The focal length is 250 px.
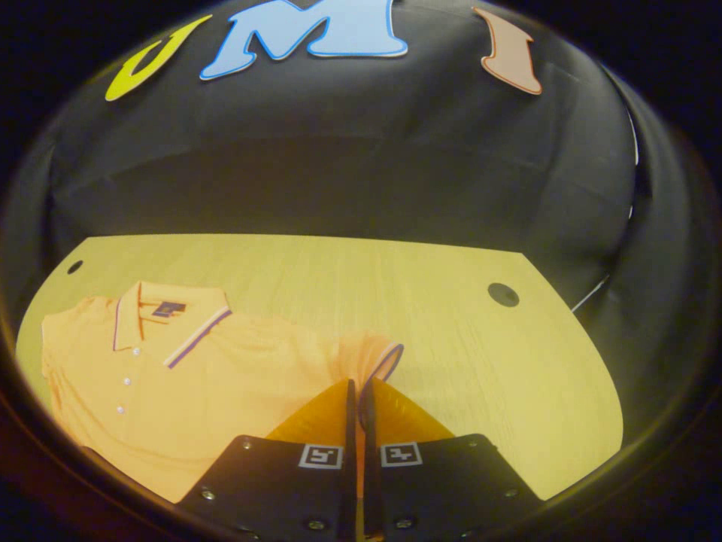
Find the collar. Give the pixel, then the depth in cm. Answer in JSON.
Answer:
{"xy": [169, 324], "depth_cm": 20.0}

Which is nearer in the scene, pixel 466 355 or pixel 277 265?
pixel 466 355

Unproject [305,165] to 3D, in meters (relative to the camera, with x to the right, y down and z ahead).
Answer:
(-0.082, -0.180, 0.325)

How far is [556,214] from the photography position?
0.368 metres

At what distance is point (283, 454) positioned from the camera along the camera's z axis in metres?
0.056

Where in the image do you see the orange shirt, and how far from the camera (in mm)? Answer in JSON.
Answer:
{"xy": [177, 391], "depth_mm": 138}

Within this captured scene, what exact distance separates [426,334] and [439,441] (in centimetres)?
18.5

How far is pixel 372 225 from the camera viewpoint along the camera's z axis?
396 mm

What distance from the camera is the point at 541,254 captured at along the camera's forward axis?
0.428 meters

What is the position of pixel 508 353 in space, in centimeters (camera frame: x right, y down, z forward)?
(16.9, 10.5, 22.2)

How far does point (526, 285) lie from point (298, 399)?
0.377 meters

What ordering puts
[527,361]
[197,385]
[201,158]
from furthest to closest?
1. [201,158]
2. [527,361]
3. [197,385]

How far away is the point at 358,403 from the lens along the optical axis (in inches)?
4.38

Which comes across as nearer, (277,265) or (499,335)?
(499,335)

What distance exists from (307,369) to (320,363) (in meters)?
0.013

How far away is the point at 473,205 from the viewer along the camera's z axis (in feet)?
1.251

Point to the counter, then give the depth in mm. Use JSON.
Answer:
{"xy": [402, 301], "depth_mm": 285}

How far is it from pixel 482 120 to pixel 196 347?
526 mm

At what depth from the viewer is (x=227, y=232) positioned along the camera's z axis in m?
0.379

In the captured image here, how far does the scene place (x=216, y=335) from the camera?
21.0 cm
